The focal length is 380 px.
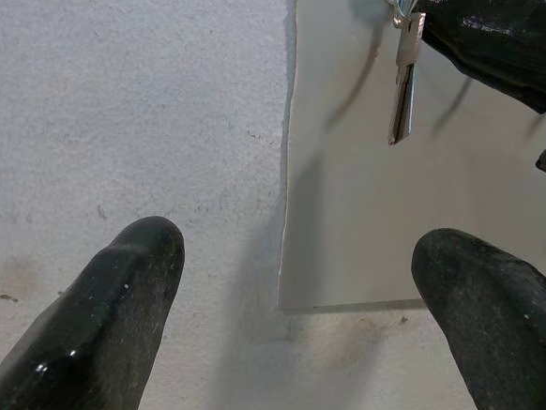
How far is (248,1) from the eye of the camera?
0.172m

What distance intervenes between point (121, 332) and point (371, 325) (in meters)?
0.219

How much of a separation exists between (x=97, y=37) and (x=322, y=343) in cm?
21.3

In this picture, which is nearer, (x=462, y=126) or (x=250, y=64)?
(x=250, y=64)

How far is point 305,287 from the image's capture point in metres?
0.231

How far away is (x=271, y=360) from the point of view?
0.244 m

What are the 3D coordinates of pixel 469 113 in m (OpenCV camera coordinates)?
(0.110, -0.051, 0.213)

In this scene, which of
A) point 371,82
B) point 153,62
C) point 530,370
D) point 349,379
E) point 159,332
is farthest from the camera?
point 349,379

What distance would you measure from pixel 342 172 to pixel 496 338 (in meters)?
0.146

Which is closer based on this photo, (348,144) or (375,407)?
(348,144)

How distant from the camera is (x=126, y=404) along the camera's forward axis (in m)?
0.069

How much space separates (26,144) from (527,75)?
0.198 meters

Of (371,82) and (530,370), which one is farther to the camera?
(371,82)

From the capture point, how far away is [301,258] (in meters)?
0.223

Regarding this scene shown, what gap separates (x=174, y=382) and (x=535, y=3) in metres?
0.248

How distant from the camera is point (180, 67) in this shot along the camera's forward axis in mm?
175

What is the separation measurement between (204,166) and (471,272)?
0.140m

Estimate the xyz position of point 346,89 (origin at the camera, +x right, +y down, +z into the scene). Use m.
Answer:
(0.037, -0.059, 0.195)

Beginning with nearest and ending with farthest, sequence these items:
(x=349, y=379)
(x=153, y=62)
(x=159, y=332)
(x=159, y=332) → (x=153, y=62) → (x=349, y=379)

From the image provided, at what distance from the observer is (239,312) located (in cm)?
22.6

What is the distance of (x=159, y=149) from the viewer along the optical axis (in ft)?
0.605

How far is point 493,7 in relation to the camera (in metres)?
0.120

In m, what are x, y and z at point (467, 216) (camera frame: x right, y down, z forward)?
(0.120, 0.007, 0.236)
